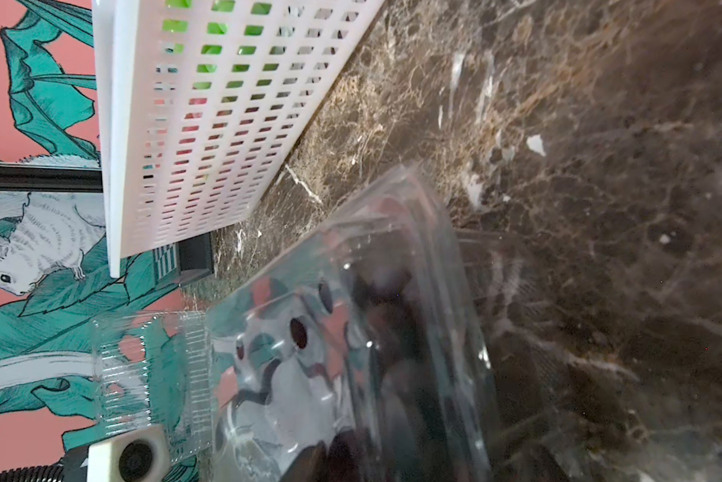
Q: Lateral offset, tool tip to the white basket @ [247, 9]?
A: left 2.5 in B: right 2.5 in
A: A
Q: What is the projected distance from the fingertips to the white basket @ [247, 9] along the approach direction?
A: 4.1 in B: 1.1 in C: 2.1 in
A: A
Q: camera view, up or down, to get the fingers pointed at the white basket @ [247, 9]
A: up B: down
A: A
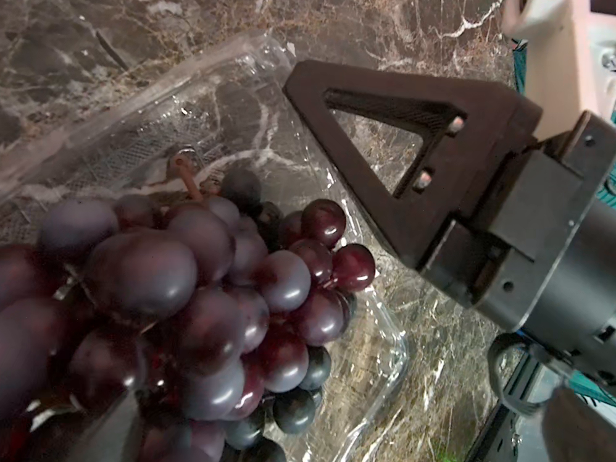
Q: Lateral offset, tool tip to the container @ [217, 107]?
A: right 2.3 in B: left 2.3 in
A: B
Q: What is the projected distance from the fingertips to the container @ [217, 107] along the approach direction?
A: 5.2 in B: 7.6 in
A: A
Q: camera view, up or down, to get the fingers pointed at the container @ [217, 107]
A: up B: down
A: A
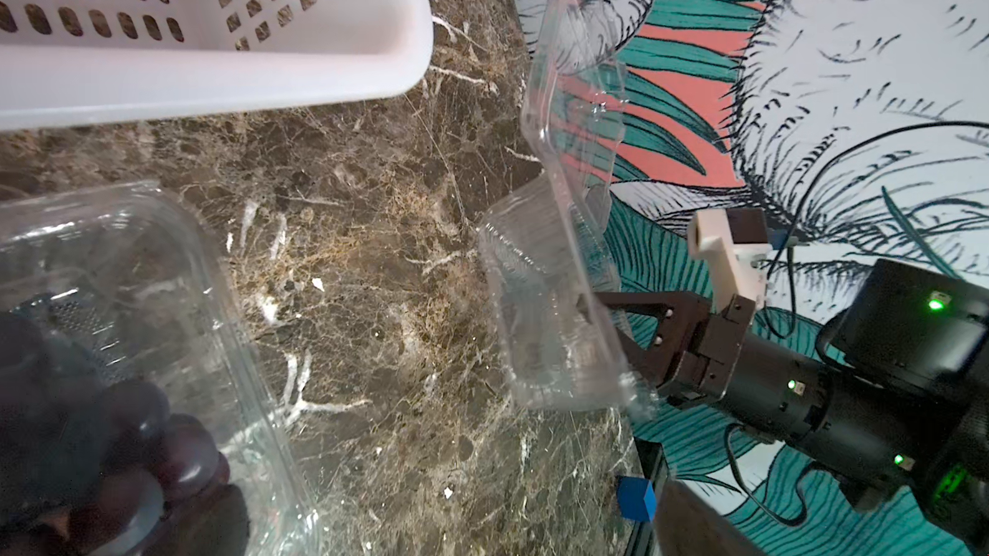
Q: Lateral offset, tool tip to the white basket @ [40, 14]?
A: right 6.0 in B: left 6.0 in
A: B
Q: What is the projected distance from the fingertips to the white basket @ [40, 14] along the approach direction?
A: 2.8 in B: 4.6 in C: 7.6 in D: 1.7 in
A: B
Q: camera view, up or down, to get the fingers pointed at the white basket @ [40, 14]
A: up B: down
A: A
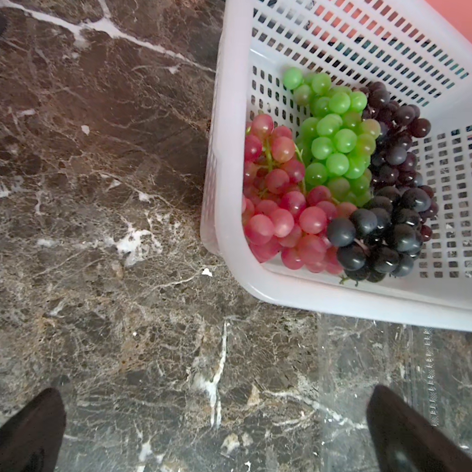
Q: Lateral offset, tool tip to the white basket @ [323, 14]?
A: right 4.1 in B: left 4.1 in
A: A
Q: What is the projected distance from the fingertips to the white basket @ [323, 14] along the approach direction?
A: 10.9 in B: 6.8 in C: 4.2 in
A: A
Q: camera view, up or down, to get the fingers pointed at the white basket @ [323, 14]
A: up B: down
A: A
